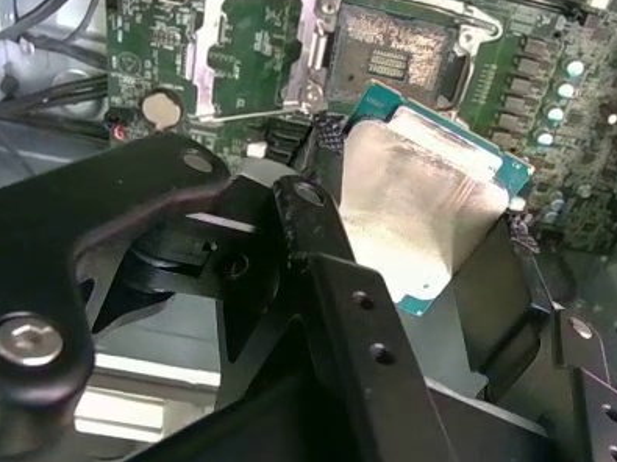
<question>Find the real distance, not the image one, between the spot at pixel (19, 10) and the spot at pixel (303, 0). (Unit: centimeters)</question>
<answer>About 15.4cm, straight-line.</answer>
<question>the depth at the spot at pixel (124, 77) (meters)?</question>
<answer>Roughly 0.339m from the viewpoint.</answer>
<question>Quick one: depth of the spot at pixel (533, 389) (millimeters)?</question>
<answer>It's 104mm away.</answer>
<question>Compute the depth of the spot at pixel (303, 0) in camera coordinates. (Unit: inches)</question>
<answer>Estimated at 11.5in.</answer>
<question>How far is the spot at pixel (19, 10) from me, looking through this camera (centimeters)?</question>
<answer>33.6cm.</answer>
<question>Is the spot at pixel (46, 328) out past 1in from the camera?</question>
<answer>yes</answer>
